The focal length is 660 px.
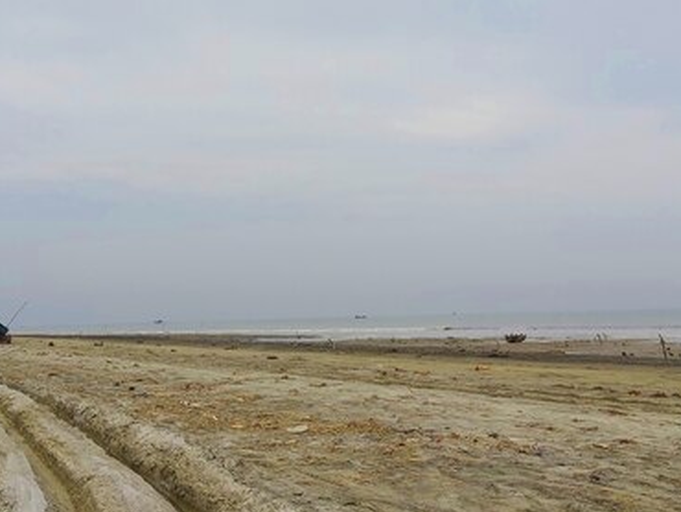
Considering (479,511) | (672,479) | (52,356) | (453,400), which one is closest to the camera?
(479,511)

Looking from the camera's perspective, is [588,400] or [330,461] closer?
[330,461]

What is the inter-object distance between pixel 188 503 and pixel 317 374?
1133 centimetres

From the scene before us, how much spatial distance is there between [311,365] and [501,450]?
1320cm

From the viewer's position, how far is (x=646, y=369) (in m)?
20.8

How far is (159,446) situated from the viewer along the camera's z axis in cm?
674

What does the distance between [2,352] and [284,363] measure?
488 inches

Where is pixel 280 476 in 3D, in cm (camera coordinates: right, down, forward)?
(-56, 206, 602)

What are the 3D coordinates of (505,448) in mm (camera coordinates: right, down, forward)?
(1817, 2163, 7459)

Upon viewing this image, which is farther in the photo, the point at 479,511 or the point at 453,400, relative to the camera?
the point at 453,400

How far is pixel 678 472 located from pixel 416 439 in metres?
2.70

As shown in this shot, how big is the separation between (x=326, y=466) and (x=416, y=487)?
109cm

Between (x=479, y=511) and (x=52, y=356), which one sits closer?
(x=479, y=511)

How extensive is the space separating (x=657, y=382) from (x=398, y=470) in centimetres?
1237

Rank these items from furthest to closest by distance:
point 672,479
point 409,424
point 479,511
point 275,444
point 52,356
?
point 52,356, point 409,424, point 275,444, point 672,479, point 479,511

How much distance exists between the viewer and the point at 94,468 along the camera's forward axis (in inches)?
235

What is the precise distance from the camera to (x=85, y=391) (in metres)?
11.6

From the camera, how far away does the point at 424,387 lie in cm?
1393

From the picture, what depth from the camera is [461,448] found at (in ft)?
24.4

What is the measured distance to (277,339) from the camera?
49.9m

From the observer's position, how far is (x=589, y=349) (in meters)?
34.3

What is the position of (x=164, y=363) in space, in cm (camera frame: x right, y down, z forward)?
(-556, 343, 2030)

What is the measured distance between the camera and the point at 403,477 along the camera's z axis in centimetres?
615
